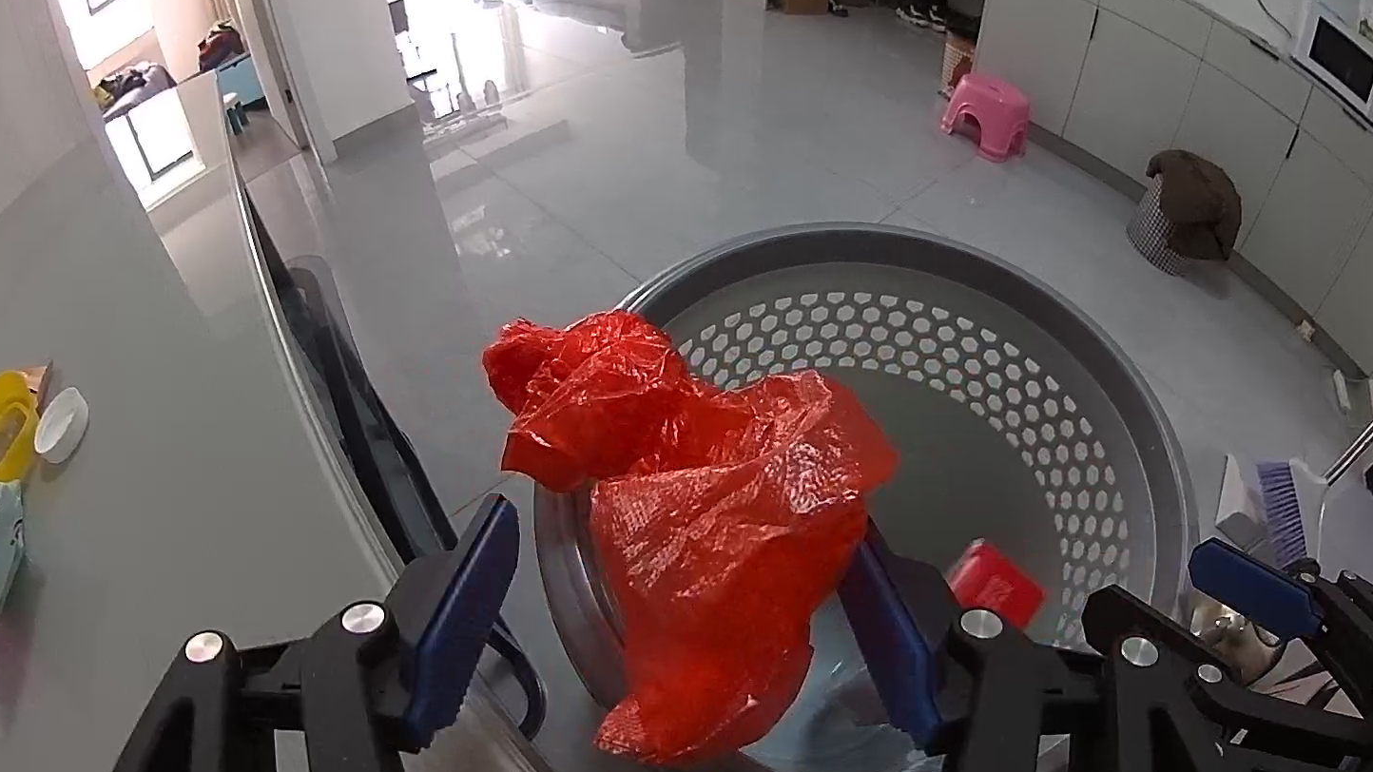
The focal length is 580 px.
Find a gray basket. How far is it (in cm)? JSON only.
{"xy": [1030, 434], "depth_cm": 26.7}
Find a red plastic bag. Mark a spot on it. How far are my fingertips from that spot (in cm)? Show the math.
Where the fingertips would meet: at (674, 507), depth: about 13.1 cm
Red plastic bag: at (728, 511), depth: about 9.5 cm
Ahead = object depth - fingertip depth = 9.5 - 13.1 = -3.6 cm
Right of the fingertips: about 0.9 cm
Down from the fingertips: about -0.9 cm
Straight-line distance = sqrt(ahead^2 + right^2 + down^2) = sqrt((-3.6)^2 + 0.9^2 + (-0.9)^2) = 3.8 cm
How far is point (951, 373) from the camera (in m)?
0.295
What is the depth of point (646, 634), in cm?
9.5
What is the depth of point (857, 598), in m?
0.094
